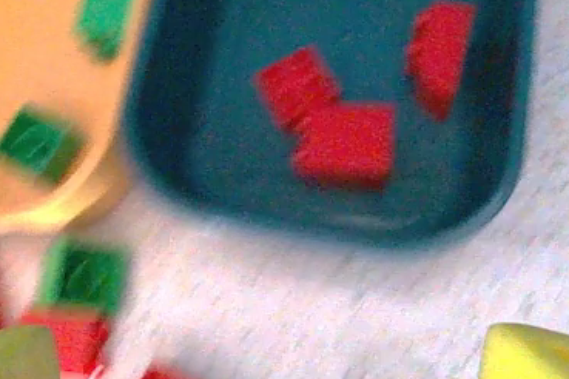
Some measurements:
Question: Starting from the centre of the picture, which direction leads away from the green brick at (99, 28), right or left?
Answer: right

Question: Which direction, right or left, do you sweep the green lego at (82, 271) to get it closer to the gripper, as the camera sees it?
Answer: right

